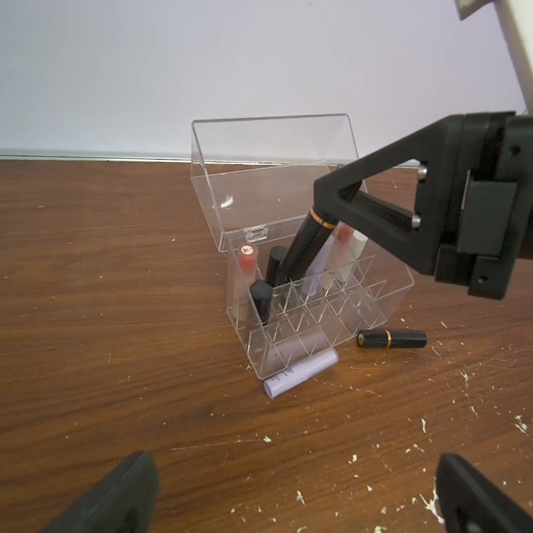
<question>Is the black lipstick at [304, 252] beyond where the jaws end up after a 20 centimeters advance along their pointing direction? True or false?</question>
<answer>false</answer>
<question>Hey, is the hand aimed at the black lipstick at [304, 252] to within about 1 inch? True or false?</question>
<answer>true</answer>
